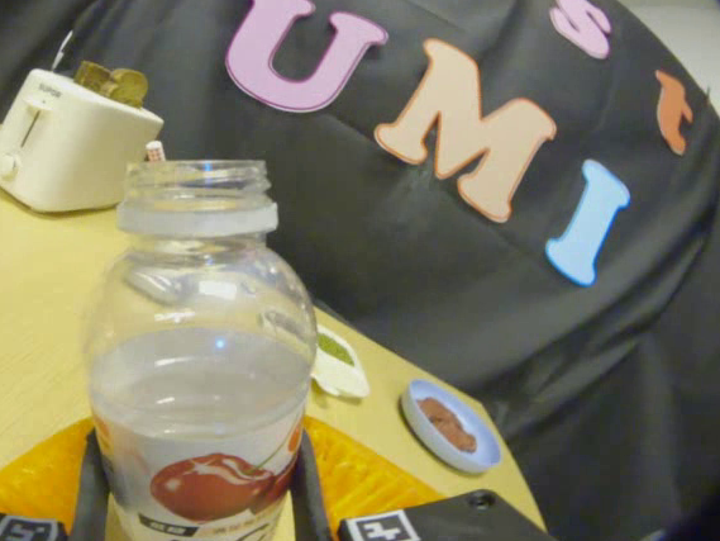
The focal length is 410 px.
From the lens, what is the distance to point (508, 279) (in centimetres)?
86.3

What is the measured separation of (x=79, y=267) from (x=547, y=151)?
894mm

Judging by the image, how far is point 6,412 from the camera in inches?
5.89

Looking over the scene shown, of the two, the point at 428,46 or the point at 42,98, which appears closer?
the point at 42,98

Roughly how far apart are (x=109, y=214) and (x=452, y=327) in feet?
2.32

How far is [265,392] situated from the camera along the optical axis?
0.09 metres

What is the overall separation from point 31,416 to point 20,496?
0.449 feet

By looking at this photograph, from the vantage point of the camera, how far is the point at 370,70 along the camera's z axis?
0.75m

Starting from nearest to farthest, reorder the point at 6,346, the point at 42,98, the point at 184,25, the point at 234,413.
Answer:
the point at 234,413 < the point at 6,346 < the point at 42,98 < the point at 184,25

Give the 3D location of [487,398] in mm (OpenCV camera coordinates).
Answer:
(328, 336, 923)

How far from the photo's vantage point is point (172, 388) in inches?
3.22

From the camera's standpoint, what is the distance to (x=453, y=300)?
34.13 inches

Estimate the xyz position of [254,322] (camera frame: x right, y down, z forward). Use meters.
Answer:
(-0.023, 0.014, 0.092)

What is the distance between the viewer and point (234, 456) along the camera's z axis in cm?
8.8

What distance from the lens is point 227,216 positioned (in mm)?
88

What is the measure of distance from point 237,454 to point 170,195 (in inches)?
2.84

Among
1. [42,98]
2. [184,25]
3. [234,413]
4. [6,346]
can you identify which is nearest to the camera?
[234,413]

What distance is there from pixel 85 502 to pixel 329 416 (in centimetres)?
36.1

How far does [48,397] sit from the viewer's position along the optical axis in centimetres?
17.9

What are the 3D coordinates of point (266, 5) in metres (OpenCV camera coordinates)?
(-0.140, -0.650, 0.710)

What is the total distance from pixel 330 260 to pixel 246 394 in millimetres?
753

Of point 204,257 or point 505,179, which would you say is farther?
point 505,179

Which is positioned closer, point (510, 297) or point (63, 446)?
point (63, 446)
